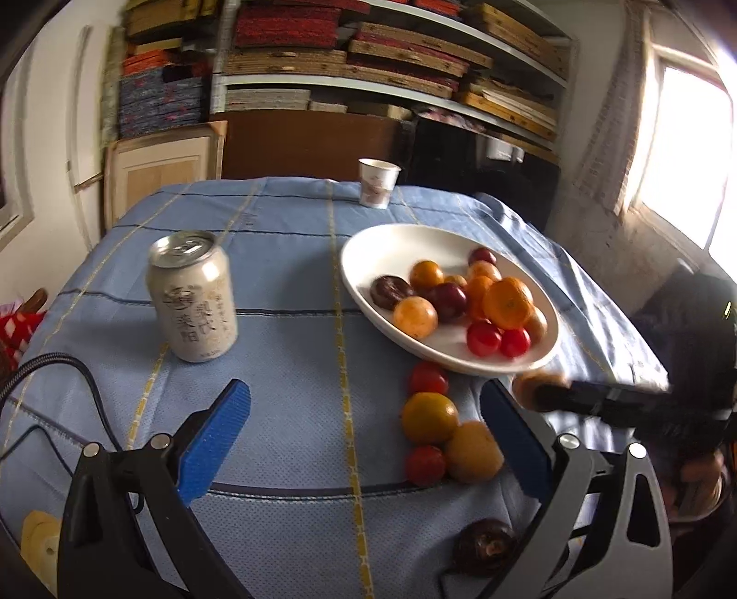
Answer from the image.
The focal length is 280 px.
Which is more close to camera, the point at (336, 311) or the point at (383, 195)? point at (336, 311)
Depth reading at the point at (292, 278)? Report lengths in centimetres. 30.4
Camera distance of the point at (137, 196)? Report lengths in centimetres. 94.1
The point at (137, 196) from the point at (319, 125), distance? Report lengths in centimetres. 92.5
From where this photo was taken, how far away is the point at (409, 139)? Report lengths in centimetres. 113.4
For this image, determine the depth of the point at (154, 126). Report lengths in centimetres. 90.5
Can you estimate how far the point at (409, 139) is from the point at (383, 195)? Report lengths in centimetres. 85.4
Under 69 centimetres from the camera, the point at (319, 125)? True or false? False
